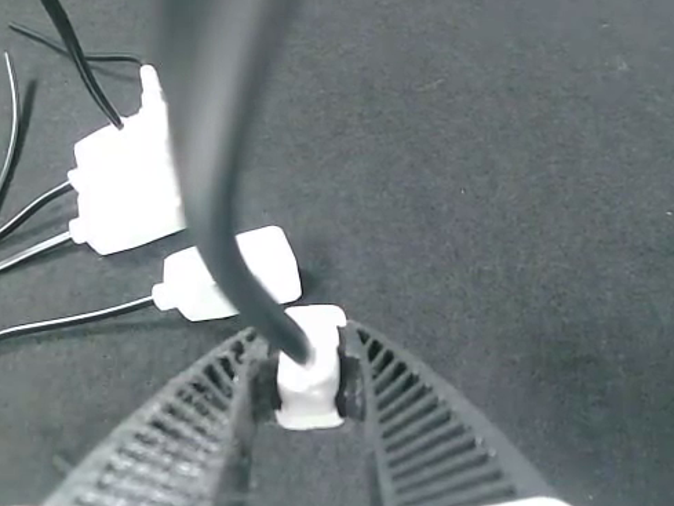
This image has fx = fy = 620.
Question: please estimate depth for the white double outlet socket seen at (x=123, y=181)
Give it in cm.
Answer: 27.0 centimeters

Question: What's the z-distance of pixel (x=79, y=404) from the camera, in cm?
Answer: 23.9 centimeters

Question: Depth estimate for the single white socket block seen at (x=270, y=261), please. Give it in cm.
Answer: 23.9 centimeters

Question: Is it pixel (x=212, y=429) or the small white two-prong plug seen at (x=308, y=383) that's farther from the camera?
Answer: the small white two-prong plug seen at (x=308, y=383)

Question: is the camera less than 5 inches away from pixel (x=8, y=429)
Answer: no

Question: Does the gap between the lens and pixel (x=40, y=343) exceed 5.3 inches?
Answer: yes

